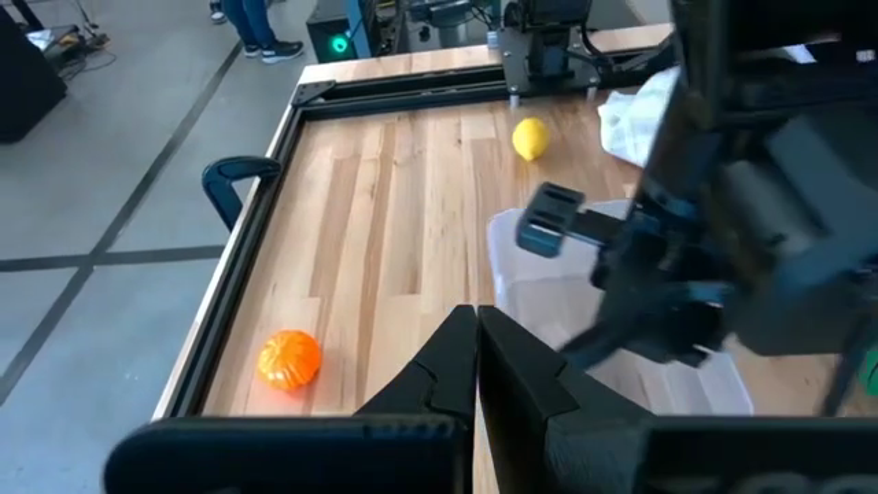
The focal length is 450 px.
the orange at (288, 364) aperture needed (meters) ... 0.047
width across the lemon at (531, 135) (meters) ... 0.044
measured depth of the orange at (288, 364) (meters) ... 0.362
